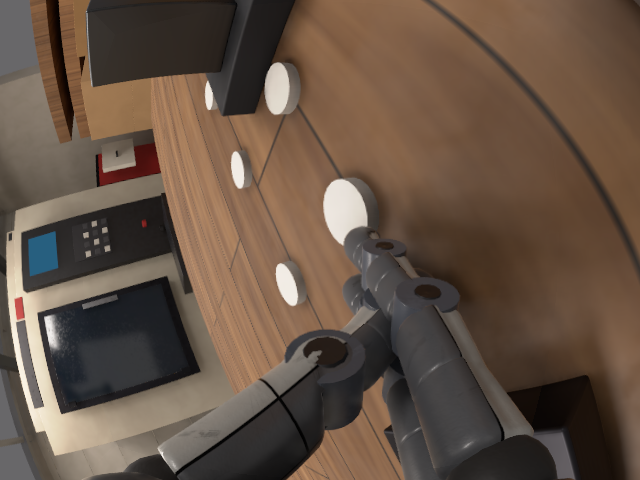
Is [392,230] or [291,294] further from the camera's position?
[291,294]

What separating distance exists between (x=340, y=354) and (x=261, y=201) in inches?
8.38

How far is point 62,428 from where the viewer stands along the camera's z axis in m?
1.972

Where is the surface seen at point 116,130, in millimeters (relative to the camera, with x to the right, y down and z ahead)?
(-1974, -1062, 2354)

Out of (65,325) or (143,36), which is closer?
(143,36)

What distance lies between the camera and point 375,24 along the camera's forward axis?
11.2cm

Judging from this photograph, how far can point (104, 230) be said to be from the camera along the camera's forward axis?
305.0cm

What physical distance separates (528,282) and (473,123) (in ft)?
0.194

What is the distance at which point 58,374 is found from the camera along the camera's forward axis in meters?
2.156

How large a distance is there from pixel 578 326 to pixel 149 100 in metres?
3.064

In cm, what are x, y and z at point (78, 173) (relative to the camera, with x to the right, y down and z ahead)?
(-482.3, -132.8, 462.4)

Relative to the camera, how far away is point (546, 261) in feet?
0.266

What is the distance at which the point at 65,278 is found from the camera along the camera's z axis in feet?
8.627

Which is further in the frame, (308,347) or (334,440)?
(334,440)

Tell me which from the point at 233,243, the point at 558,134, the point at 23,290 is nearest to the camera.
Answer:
the point at 558,134

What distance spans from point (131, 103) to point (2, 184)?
180.53 inches

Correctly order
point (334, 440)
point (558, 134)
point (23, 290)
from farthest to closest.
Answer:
1. point (23, 290)
2. point (334, 440)
3. point (558, 134)

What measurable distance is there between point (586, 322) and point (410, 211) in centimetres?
8.5

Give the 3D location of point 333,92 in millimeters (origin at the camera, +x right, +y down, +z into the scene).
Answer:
(7, -79, 150)

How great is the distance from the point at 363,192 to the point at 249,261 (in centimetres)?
22.1

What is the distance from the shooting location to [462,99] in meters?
0.093

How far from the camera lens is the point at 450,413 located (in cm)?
4.2

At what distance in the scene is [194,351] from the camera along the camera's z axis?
3054mm
